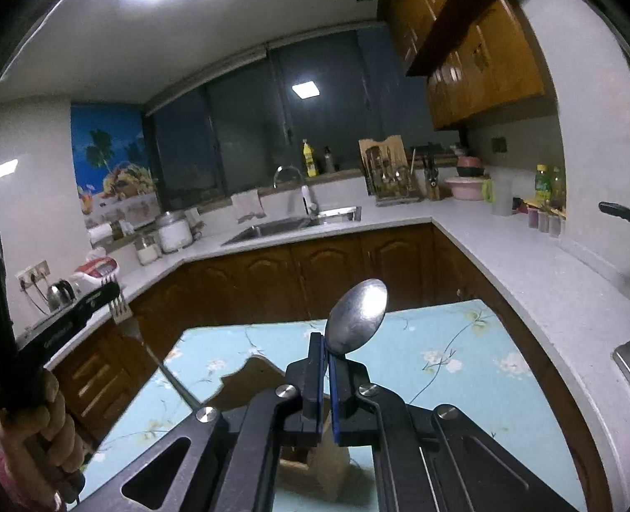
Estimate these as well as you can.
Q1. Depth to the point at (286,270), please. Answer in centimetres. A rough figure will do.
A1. 134 centimetres

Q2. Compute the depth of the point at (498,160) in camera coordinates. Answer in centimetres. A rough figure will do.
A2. 114 centimetres

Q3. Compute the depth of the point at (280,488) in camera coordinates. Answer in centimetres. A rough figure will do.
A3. 22 centimetres

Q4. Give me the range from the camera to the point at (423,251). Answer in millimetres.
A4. 1170 millimetres

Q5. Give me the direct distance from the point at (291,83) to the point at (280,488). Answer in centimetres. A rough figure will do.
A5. 216 centimetres

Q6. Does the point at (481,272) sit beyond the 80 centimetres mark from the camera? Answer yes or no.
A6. no

